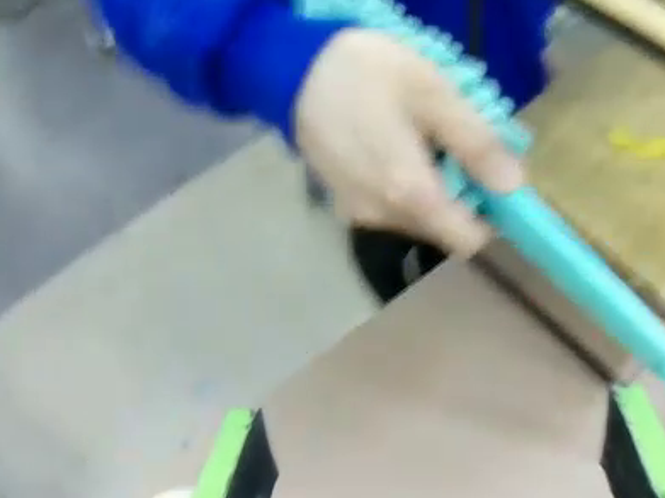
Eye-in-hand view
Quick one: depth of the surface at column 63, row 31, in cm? approx. 249.1 cm
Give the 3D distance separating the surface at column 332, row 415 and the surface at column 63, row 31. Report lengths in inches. approx. 101.0 in
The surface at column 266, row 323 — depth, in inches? approx. 65.1 in
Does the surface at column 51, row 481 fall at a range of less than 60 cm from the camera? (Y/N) N
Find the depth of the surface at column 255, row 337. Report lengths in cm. approx. 164.0 cm
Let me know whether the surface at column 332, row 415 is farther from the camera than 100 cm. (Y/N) N
